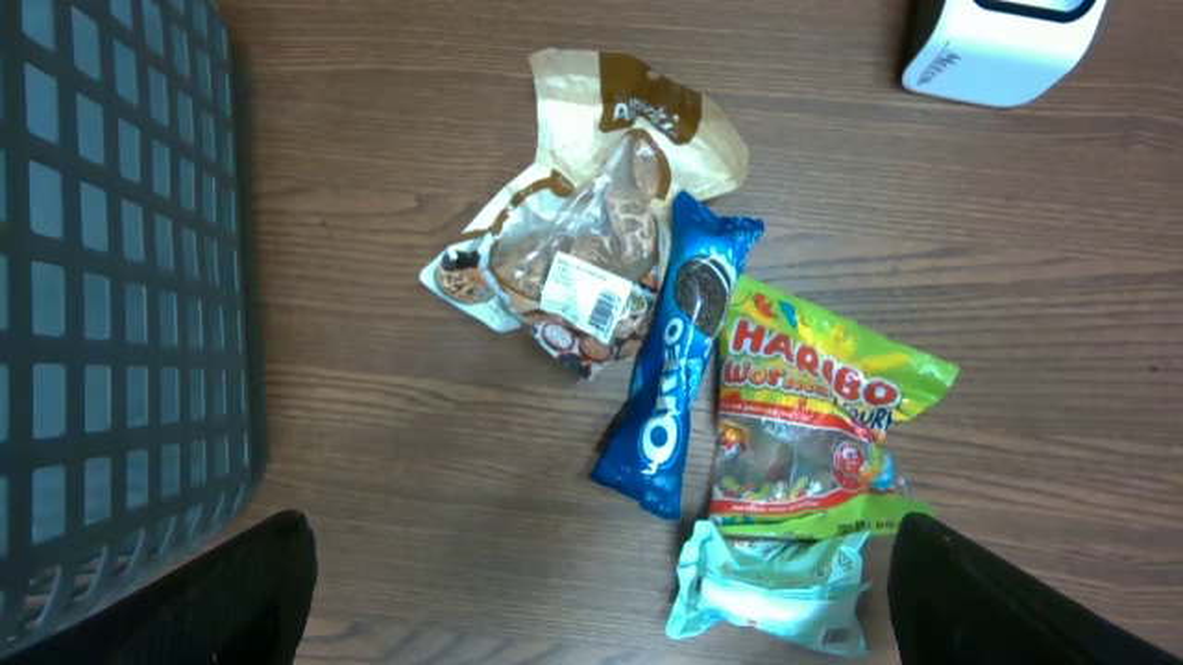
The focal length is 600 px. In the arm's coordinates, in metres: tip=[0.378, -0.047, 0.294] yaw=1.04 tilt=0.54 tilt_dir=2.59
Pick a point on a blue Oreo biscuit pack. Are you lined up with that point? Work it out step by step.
Blue Oreo biscuit pack: at (642, 460)
Going straight down, the gripper lands at: (585, 426)
Gap right in the image ≈ 0.034 m
Gap up in the image ≈ -0.018 m
Image right, in the arm's axes = (cos(yaw), sin(yaw)) = (cos(1.04), sin(1.04)) = (0.506, 0.862)
Image up, in the arm's axes = (-sin(yaw), cos(yaw)) = (-0.862, 0.506)
Move = gap right × image right + gap up × image up = 0.034 × (0.506, 0.862) + (-0.018) × (-0.862, 0.506) = (0.033, 0.020) m
Goal = tip + move = (0.378, -0.047) + (0.033, 0.020) = (0.411, -0.027) m
Distance to move = √(0.033² + 0.020²) = 0.039 m
Lined up (within 0.02 m)? 0.039 ≥ 0.02, so no
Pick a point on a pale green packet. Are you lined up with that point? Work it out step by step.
Pale green packet: at (782, 588)
Going straight down, the gripper lands at: (585, 426)
Gap right in the image ≈ 0.114 m
Gap up in the image ≈ -0.087 m
Image right, in the arm's axes = (cos(yaw), sin(yaw)) = (cos(1.04), sin(1.04)) = (0.506, 0.862)
Image up, in the arm's axes = (-sin(yaw), cos(yaw)) = (-0.862, 0.506)
Move = gap right × image right + gap up × image up = 0.114 × (0.506, 0.862) + (-0.087) × (-0.862, 0.506) = (0.133, 0.054) m
Goal = tip + move = (0.378, -0.047) + (0.133, 0.054) = (0.511, 0.007) m
Distance to move = √(0.133² + 0.054²) = 0.144 m
Lined up (within 0.02 m)? 0.144 ≥ 0.02, so no
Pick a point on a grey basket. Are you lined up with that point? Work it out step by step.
Grey basket: at (134, 449)
Going straight down, the gripper lands at: (585, 426)
Gap right in the image ≈ -0.192 m
Gap up in the image ≈ -0.004 m
Image right, in the arm's axes = (cos(yaw), sin(yaw)) = (cos(1.04), sin(1.04)) = (0.506, 0.862)
Image up, in the arm's axes = (-sin(yaw), cos(yaw)) = (-0.862, 0.506)
Move = gap right × image right + gap up × image up = -0.192 × (0.506, 0.862) + (-0.004) × (-0.862, 0.506) = (-0.094, -0.168) m
Goal = tip + move = (0.378, -0.047) + (-0.094, -0.168) = (0.284, -0.215) m
Distance to move = √((-0.094)² + (-0.168)²) = 0.193 m
Lined up (within 0.02 m)? 0.193 ≥ 0.02, so no
